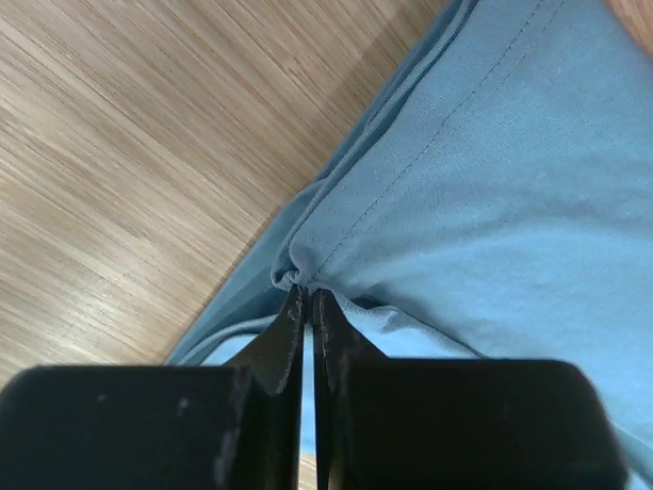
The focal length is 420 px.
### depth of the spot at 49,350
20.1 centimeters

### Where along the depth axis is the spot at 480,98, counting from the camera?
14.2 centimeters

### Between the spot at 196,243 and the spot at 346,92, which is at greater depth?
the spot at 196,243

